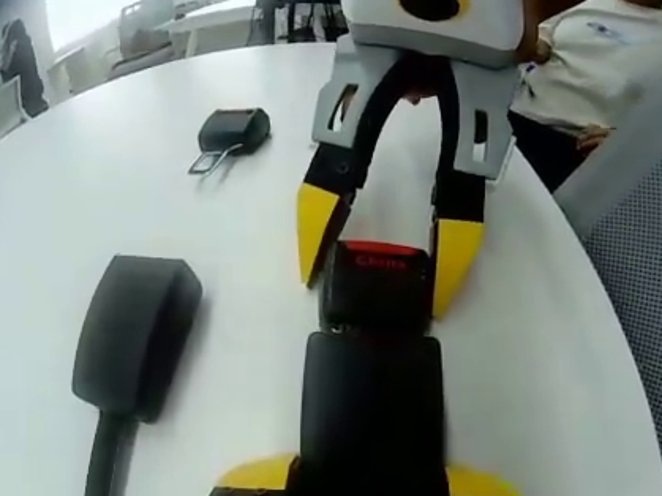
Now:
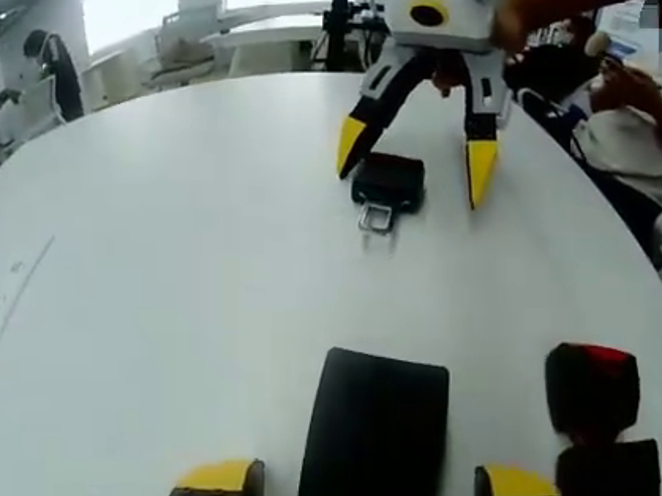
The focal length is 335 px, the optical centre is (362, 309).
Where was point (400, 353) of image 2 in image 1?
[200, 252]
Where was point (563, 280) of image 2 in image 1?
[396, 188]
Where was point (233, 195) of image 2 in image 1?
[125, 158]
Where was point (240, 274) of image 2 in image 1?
[112, 213]
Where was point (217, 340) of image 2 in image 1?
[85, 260]
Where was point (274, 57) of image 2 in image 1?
[228, 39]
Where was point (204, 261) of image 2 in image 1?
[92, 208]
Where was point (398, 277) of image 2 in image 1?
[221, 197]
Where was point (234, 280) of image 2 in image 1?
[107, 218]
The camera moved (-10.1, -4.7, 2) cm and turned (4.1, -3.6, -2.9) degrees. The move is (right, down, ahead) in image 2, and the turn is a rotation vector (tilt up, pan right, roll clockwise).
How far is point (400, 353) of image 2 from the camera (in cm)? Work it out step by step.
Match in image 1: (200, 252)
Lens distortion: too large to triangulate
Depth ≈ 16.7 cm
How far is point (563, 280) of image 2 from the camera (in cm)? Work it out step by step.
Match in image 1: (396, 188)
Lens distortion: too large to triangulate
Depth ≈ 20.7 cm
